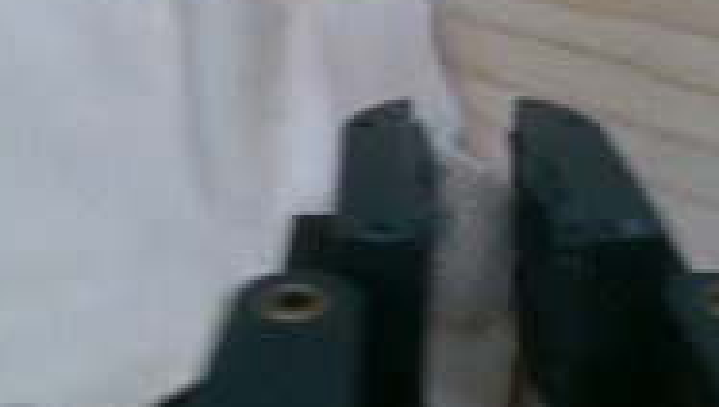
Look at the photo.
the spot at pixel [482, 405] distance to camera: 3 in.
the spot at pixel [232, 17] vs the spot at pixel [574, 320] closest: The spot at pixel [574, 320].
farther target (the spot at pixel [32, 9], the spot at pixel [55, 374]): The spot at pixel [32, 9].
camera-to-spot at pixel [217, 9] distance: 5 in.
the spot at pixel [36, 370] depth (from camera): 4 in.
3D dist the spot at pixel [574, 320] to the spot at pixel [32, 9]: 4 in.
